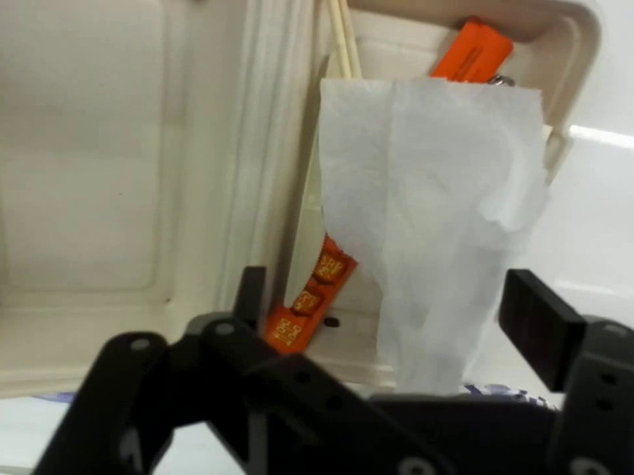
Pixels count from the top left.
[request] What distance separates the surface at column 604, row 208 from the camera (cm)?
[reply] Looks like 29.8 cm.
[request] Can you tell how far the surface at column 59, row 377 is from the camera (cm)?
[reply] Close to 25.3 cm.
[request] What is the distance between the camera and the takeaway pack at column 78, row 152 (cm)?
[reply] About 24.8 cm from the camera.
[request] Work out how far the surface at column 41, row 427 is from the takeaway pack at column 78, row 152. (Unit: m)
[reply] It's about 0.221 m.
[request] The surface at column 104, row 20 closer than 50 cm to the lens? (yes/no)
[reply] yes
